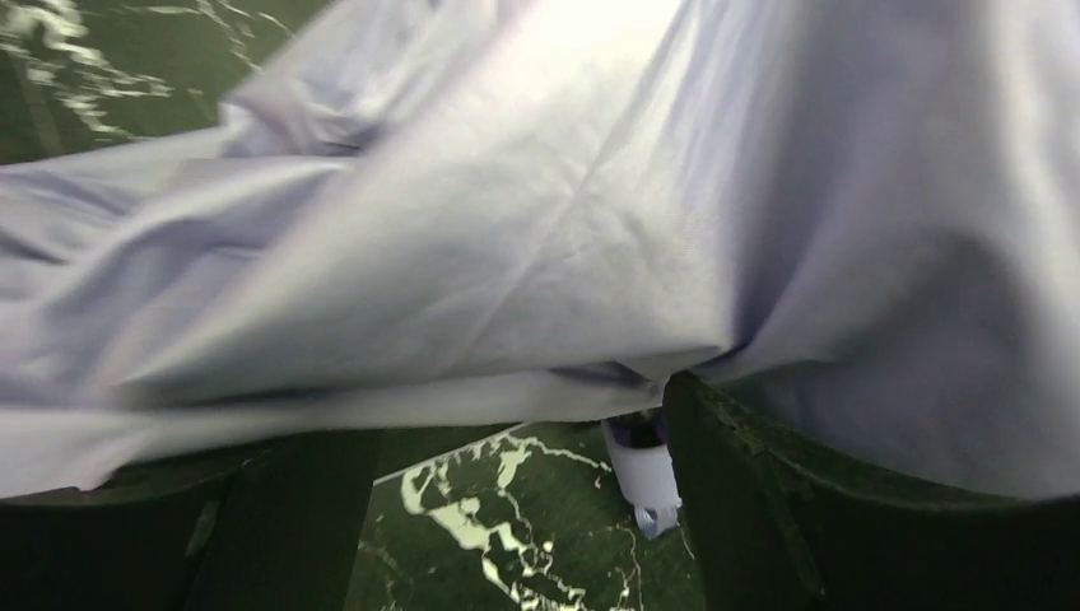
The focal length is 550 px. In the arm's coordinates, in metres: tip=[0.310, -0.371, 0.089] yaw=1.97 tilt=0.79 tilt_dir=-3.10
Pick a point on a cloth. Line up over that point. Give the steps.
Cloth: at (548, 217)
Where the gripper would land: (521, 376)
Gap right in the image: about 0.002 m
Gap up in the image: about 0.043 m
Image right, in the arm's axes = (cos(yaw), sin(yaw)) = (cos(1.97), sin(1.97)) = (-0.389, 0.921)
Image up, in the arm's axes = (-sin(yaw), cos(yaw)) = (-0.921, -0.389)
Move = gap right * image right + gap up * image up = 0.002 * (-0.389, 0.921) + 0.043 * (-0.921, -0.389) = (-0.040, -0.015) m
New position = tip + move = (0.310, -0.371) + (-0.040, -0.015) = (0.270, -0.386) m
Distance to move = sqrt((-0.040)^2 + (-0.015)^2) = 0.043 m
Lined up already (within 0.02 m)? 0.043 >= 0.02, so no
